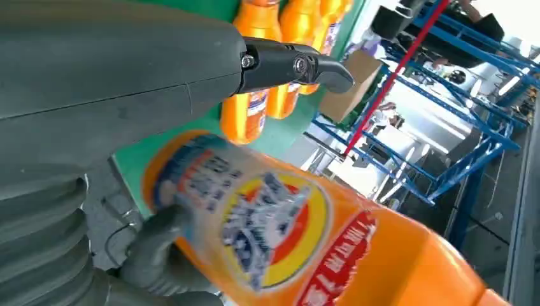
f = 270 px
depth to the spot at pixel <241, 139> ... 54.1 centimetres
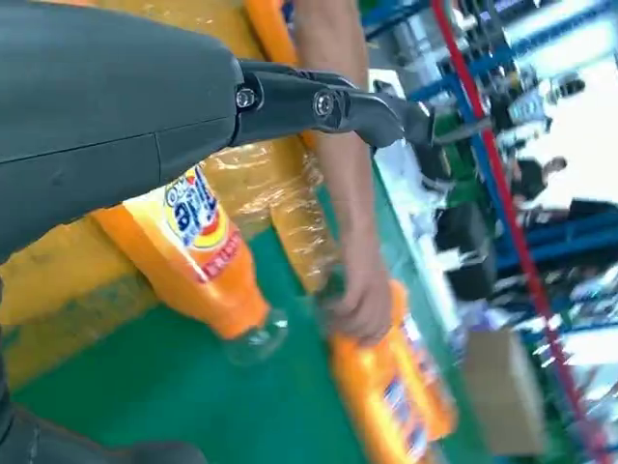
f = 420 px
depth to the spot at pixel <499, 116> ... 368.7 centimetres
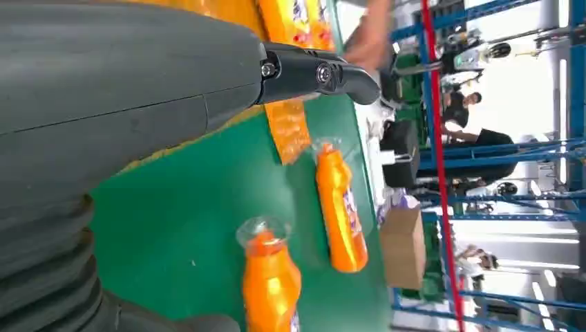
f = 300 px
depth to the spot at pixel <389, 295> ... 108.9 centimetres
